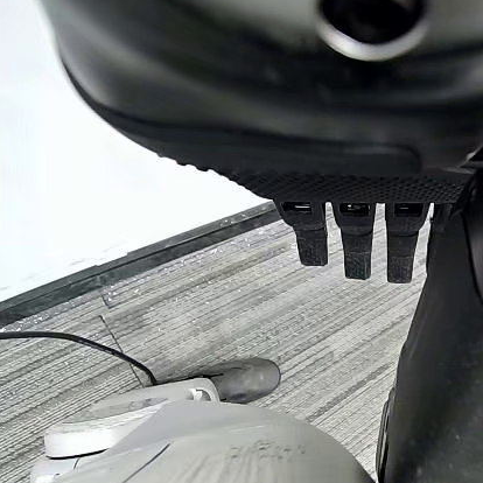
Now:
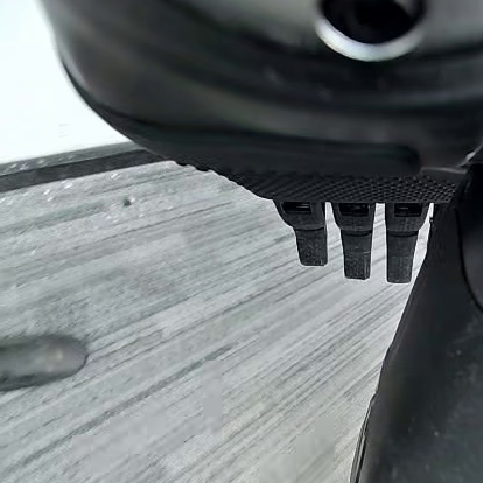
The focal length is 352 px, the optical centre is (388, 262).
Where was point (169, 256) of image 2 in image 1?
[334, 285]
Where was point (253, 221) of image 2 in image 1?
hidden
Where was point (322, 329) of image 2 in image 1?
hidden
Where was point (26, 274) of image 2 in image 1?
[235, 308]
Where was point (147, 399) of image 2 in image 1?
[326, 414]
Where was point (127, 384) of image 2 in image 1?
[310, 400]
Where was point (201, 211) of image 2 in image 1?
hidden
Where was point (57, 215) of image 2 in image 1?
[253, 258]
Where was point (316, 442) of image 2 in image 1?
hidden
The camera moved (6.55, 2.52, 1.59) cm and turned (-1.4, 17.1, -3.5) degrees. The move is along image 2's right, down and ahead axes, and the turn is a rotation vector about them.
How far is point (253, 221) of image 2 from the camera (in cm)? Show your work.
Match in image 1: hidden, so can't triangulate
Estimated depth ≈ 65.3 cm
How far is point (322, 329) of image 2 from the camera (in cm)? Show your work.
Match in image 1: hidden, so can't triangulate
Estimated depth ≈ 70.9 cm
